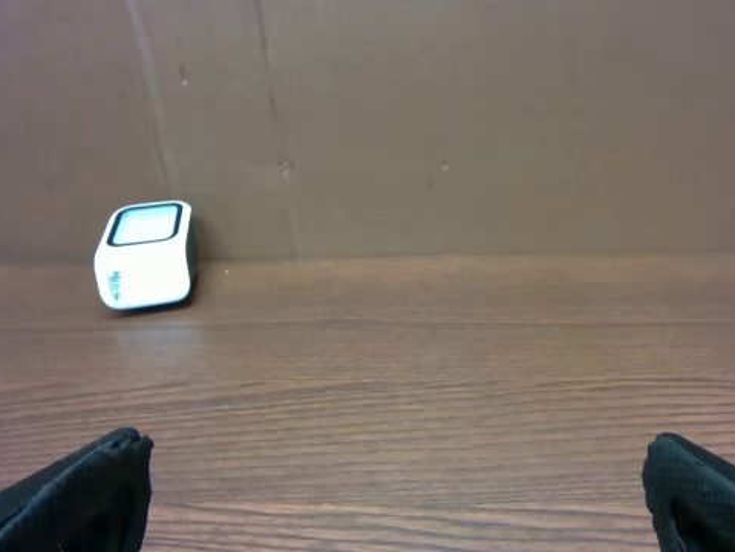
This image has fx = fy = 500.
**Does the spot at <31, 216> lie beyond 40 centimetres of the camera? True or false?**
true

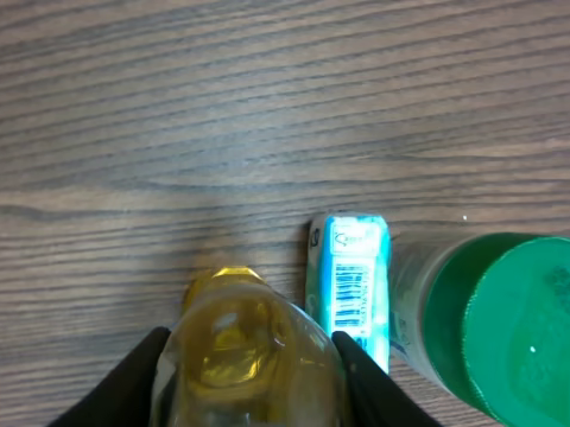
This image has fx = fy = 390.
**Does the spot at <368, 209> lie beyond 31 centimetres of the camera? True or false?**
false

